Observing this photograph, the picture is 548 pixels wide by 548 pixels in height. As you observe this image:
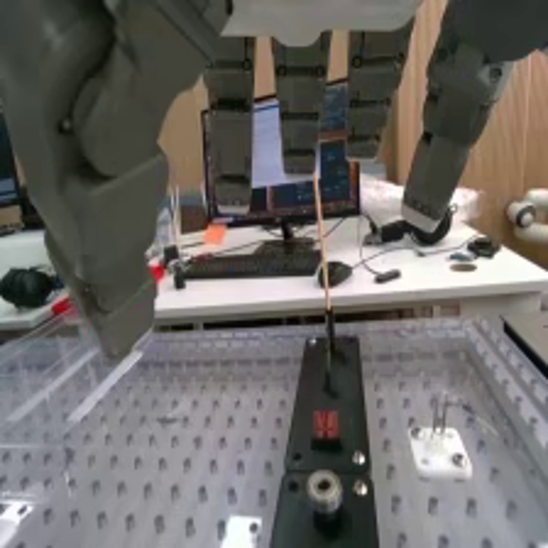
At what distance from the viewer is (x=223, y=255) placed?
3.997ft

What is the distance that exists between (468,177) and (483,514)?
8.504 feet

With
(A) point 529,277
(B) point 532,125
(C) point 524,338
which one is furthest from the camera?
(B) point 532,125

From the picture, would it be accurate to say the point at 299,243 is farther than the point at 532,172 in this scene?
No

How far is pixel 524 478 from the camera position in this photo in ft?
0.78

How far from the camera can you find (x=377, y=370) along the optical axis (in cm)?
37.3

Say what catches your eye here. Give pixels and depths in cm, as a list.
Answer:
- bar (321,422): 28.0 cm
- bearing (324,492): 22.1 cm

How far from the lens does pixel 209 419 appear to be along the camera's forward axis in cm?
33.9

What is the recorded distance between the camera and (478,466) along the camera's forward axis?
0.25m

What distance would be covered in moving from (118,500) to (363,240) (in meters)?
0.99

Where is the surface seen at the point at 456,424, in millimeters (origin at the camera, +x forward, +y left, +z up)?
(290, -156, -99)

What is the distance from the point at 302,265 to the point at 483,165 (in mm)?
2084

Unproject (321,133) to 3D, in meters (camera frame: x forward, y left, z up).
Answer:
(1.060, -0.140, 0.333)

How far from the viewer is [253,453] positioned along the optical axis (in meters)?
0.29

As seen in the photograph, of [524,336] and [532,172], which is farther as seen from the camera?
[532,172]

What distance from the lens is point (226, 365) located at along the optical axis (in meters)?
0.43

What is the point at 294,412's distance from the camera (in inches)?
12.56

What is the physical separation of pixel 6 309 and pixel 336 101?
112.9 centimetres
